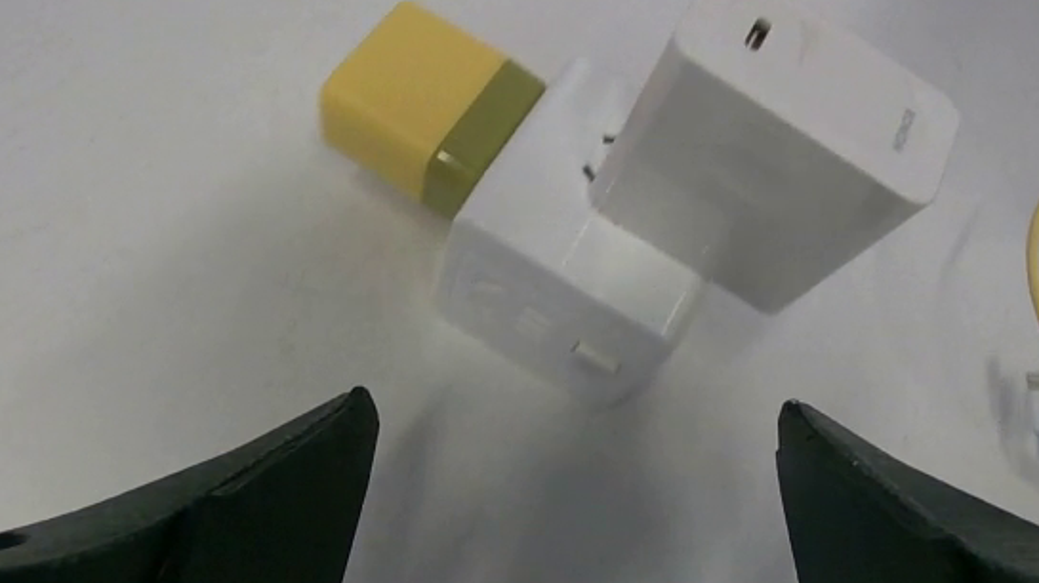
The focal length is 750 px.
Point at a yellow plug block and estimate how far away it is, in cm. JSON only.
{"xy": [426, 101], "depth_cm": 18.2}
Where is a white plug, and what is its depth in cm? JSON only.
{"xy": [778, 145], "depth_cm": 13.1}
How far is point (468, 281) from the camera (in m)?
0.188
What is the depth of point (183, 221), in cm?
20.4
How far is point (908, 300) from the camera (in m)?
0.272
